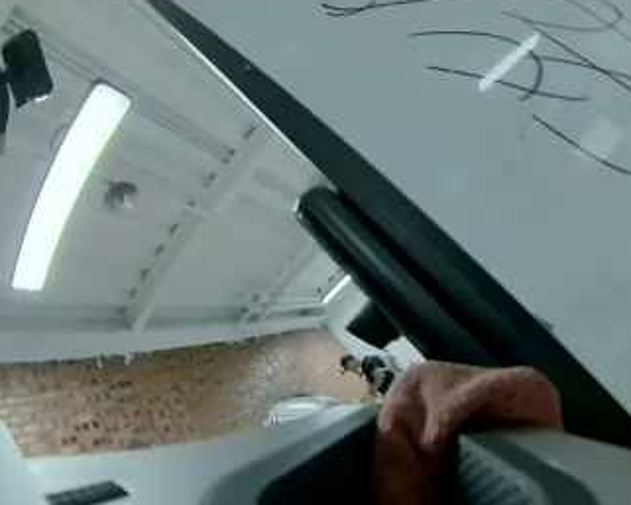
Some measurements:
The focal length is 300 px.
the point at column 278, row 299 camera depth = 3.82 metres
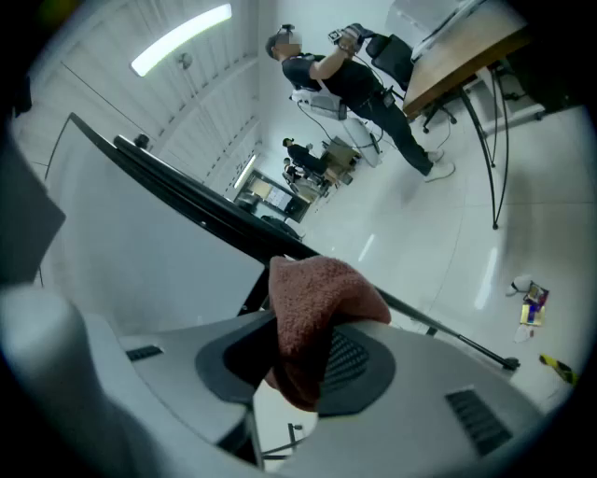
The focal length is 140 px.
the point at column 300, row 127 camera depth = 2.66 metres
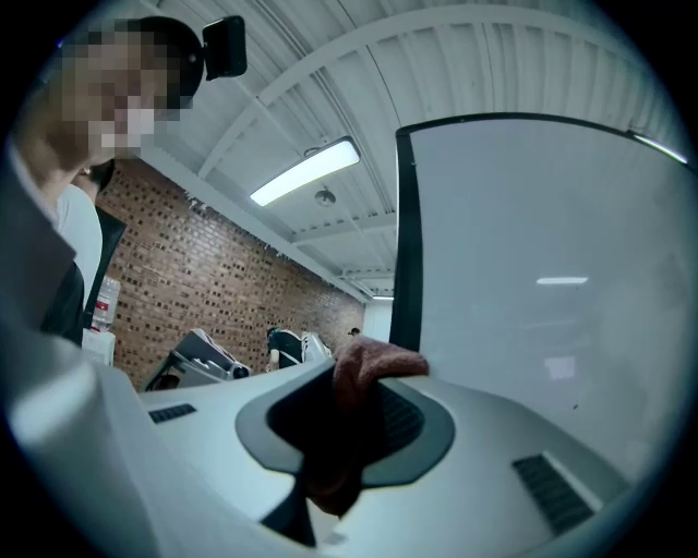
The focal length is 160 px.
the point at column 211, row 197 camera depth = 1.50 metres
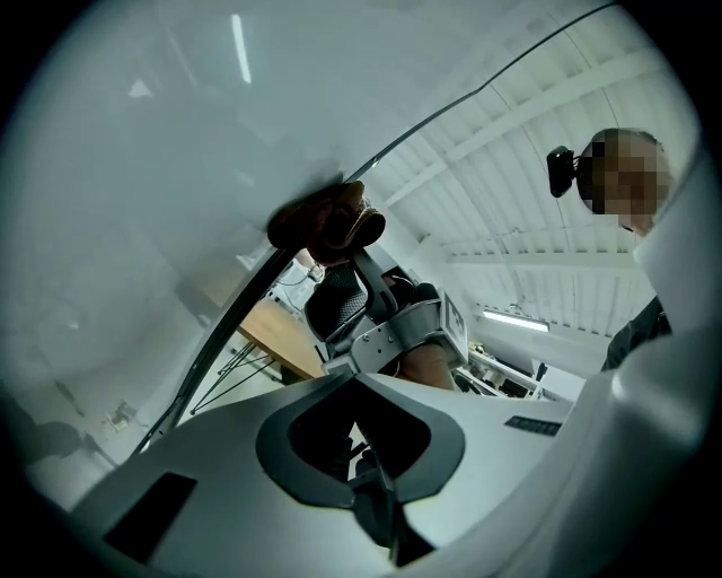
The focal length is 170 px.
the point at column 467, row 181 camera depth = 1.50 metres
